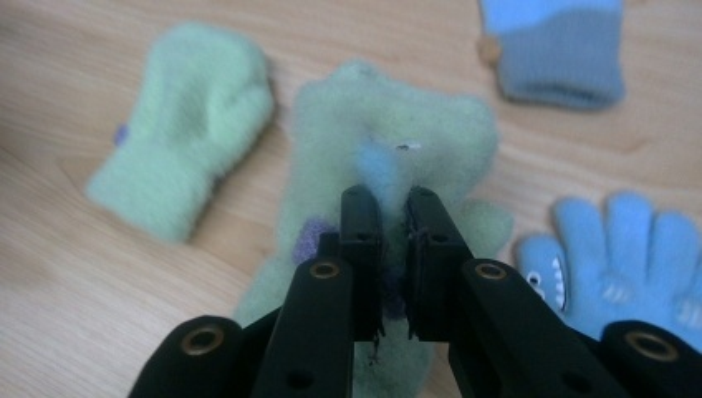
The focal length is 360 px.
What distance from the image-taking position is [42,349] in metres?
0.160

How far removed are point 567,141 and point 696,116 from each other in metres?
0.067

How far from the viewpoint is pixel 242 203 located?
18.0 cm

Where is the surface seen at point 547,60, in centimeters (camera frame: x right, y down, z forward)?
(10.0, -7.0, 18.1)

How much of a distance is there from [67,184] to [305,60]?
145mm

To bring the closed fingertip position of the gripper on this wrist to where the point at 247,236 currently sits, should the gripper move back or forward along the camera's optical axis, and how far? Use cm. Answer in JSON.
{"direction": "forward", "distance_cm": 6.1}

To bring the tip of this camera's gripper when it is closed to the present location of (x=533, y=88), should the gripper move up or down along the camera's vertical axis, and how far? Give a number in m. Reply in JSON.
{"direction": "up", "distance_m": 0.061}

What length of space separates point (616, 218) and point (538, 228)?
33 millimetres

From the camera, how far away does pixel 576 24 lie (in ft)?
0.627

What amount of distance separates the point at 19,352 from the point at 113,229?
64 millimetres

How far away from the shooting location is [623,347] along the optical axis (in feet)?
0.173

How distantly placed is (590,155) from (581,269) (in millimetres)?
63

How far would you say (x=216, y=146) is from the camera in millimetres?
170

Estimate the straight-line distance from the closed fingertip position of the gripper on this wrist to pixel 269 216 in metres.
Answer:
0.080

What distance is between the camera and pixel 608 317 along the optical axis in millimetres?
141

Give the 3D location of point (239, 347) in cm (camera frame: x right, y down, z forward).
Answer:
(-1.7, 2.3, 5.6)

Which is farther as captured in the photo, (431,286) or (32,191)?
(32,191)

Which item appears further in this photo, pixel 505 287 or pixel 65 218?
pixel 65 218

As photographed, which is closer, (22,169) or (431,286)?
(431,286)

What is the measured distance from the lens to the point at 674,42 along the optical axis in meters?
0.200

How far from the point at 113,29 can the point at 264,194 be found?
0.158 metres

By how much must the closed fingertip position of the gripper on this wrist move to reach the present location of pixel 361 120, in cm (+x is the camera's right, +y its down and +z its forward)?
(-0.6, -2.7, -1.7)

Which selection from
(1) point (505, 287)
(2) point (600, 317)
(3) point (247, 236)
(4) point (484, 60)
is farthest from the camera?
(4) point (484, 60)

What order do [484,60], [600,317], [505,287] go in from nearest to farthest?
[505,287] < [600,317] < [484,60]

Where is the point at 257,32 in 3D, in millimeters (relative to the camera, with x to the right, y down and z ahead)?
(-57, -102, 220)

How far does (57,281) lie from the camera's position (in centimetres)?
17.1

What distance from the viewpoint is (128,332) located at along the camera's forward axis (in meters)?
0.161
